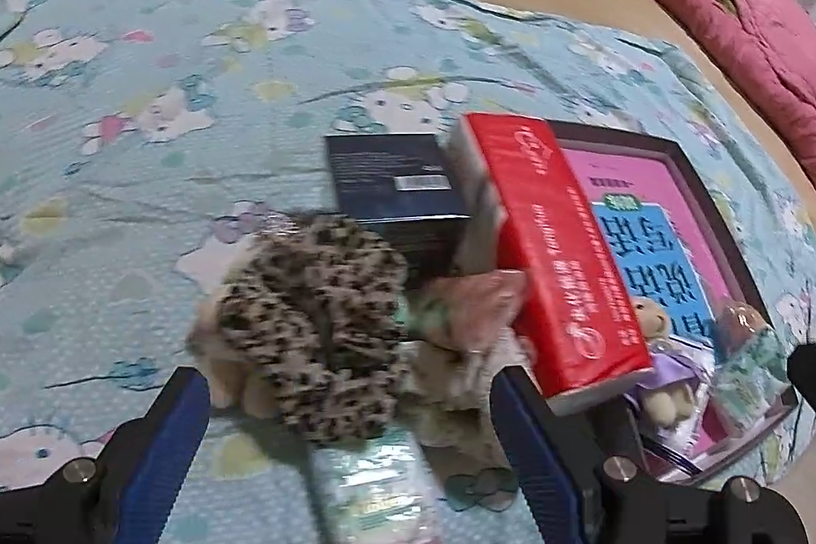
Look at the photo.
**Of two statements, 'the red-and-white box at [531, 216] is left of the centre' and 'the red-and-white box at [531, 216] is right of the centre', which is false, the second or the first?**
the first

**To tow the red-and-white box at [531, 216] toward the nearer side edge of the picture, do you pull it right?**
yes

